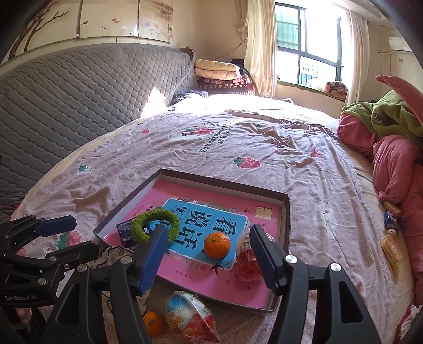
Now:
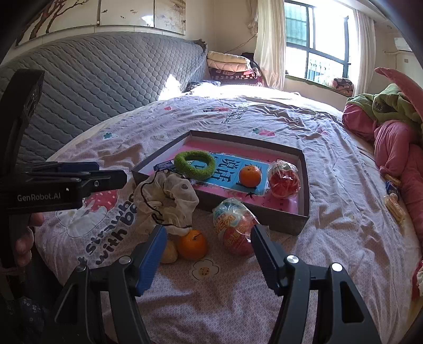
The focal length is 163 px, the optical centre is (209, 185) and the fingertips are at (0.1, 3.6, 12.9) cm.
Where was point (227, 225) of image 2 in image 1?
[175, 325]
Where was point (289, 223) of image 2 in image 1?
[253, 312]
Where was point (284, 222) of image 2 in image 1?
[247, 311]
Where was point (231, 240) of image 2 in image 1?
[180, 337]
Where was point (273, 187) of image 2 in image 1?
[240, 268]
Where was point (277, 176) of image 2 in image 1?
[246, 256]
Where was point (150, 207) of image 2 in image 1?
[104, 294]
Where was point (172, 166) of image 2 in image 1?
[130, 232]
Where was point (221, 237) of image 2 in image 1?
[172, 330]
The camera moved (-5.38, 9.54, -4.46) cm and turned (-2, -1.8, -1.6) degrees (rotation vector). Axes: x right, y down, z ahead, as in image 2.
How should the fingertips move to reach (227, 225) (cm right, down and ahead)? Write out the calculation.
Match in image 1: (175, 325)
Lens distortion: too large to triangulate
Depth ≈ 16.8 cm
Right of the camera = (x - centre x) × depth / focal length = (227 - 209) × 16.8 / 163 = 1.9 cm
Down from the camera = (y - centre y) × depth / focal length = (225 - 185) × 16.8 / 163 = 4.1 cm
Offset = (right, down, depth) - fingertips = (1.9, 4.1, 16.8) - (0.1, 3.6, 12.9) = (1.8, 0.5, 3.9) cm
Between the fingers? no
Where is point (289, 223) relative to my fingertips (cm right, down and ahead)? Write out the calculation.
Match in image 1: (253, 312)
Lens distortion: too large to triangulate
Depth ≈ 19.2 cm
Right of the camera ≈ 10.4 cm
Down from the camera ≈ 5.0 cm
Offset = (right, down, depth) - fingertips = (10.4, 5.0, 19.2) - (0.1, 3.6, 12.9) = (10.3, 1.4, 6.3) cm
Between the fingers? no
